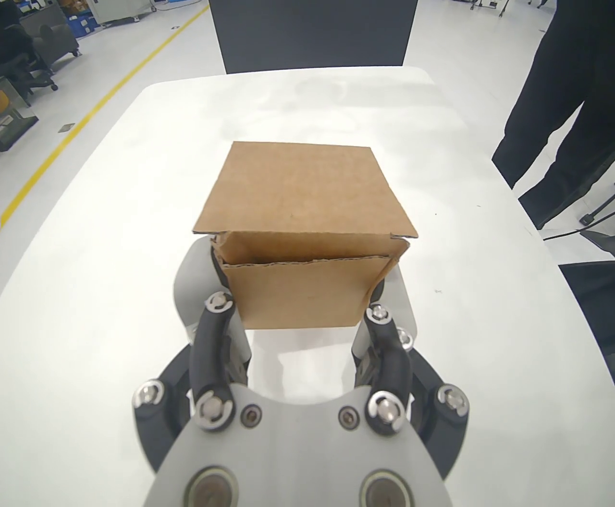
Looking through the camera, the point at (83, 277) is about 23.4 cm away.
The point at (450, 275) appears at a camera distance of 21.2 cm.
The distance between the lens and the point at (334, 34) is 80.8 cm.
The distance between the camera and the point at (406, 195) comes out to 26.8 cm.
